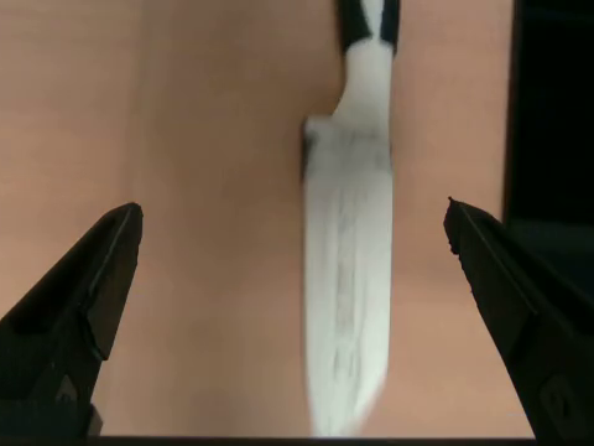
The spot at <214, 185> sits 238 mm from the camera.
The camera sees the spot at <10, 46> at a depth of 227 mm.
The distance of the spot at <107, 281> from the spot at <281, 135> is about 169 mm.
The picture puts the spot at <281, 135> at a depth of 246 mm.
Of the spot at <1, 32> and the spot at <526, 264>, the one sitting further away is the spot at <1, 32>.
